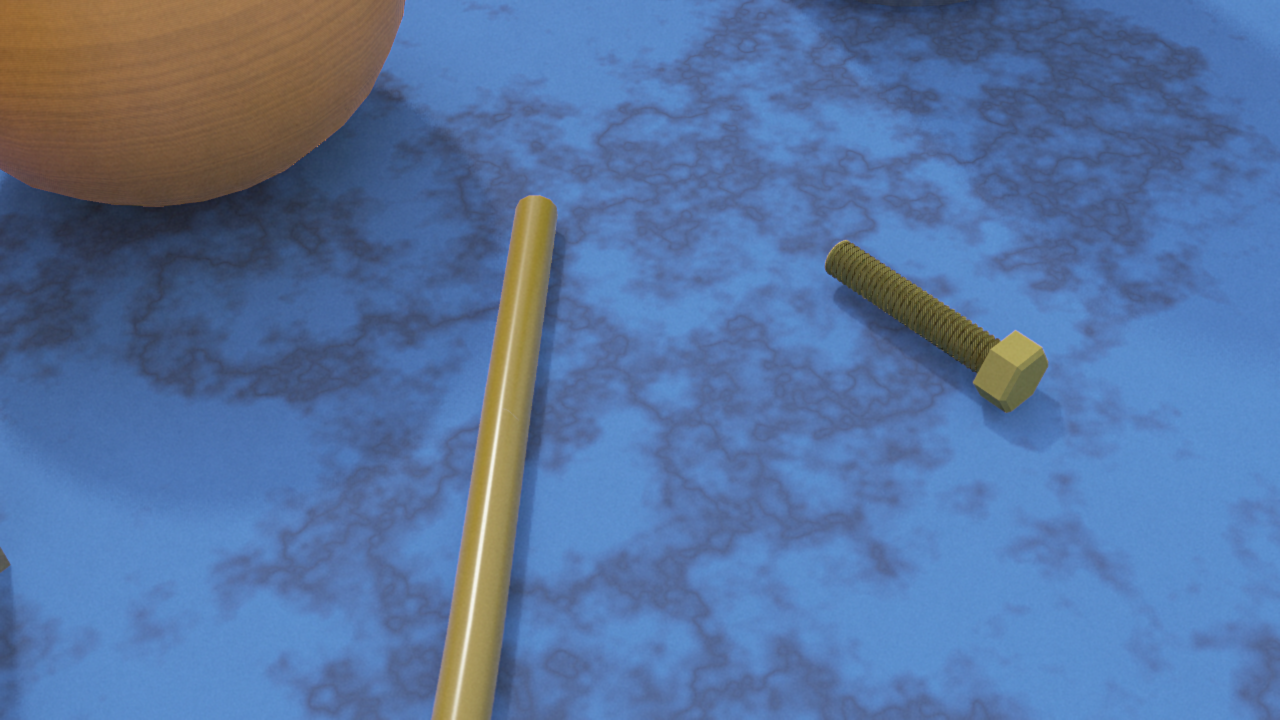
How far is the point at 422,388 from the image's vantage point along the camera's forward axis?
204 millimetres

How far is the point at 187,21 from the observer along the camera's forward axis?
0.188 m

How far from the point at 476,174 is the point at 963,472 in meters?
0.096

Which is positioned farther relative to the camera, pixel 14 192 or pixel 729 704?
pixel 14 192

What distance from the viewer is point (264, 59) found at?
0.644ft

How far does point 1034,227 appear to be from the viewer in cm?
22.5

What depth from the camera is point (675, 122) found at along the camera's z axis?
246 mm

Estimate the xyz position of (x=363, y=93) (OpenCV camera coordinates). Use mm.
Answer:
(-43, -42, 224)

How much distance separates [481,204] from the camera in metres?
0.232

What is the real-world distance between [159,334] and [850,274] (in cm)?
10.3

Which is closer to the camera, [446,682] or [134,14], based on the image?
[446,682]

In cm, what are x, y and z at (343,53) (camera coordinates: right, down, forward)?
(-4.3, -4.4, 20.7)

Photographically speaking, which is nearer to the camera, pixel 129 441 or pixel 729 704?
pixel 729 704

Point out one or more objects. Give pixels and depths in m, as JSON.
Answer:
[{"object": "bolt", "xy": [945, 328], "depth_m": 0.201}]

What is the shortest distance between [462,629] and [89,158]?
3.44 inches

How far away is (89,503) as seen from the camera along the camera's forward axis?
0.628 ft

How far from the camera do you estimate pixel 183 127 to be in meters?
0.197

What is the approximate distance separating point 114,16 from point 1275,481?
163 millimetres
